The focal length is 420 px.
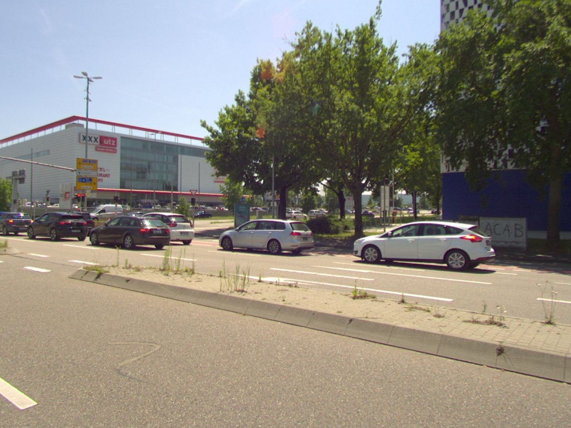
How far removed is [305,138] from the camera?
2624 centimetres

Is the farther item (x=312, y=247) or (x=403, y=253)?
(x=312, y=247)

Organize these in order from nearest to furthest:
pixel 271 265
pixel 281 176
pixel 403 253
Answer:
pixel 271 265 < pixel 403 253 < pixel 281 176

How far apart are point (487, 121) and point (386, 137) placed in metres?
6.27

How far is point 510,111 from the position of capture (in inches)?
731

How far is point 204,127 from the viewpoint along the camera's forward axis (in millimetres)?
35494

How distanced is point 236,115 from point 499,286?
26.5 m

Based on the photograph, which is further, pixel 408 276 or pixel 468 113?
pixel 468 113

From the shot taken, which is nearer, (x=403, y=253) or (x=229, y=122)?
(x=403, y=253)

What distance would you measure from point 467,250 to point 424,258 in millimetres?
1245

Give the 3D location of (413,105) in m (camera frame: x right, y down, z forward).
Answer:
(6.97, -5.79, 23.83)

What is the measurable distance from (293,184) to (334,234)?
5.68 meters

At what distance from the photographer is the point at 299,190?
43.1 metres

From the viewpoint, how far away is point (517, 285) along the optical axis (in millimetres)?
10129

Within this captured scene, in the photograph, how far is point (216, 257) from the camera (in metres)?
15.3

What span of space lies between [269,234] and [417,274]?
22.8ft

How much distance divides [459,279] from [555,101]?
40.1 feet

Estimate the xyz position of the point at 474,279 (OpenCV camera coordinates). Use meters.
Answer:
(4.61, 1.57, 11.03)

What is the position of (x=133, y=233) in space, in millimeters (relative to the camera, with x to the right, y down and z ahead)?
(-6323, 783, 16989)

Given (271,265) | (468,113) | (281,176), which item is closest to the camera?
(271,265)

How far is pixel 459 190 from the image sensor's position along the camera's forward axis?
3765 cm

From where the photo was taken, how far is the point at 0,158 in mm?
31074

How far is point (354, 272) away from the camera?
11.7m
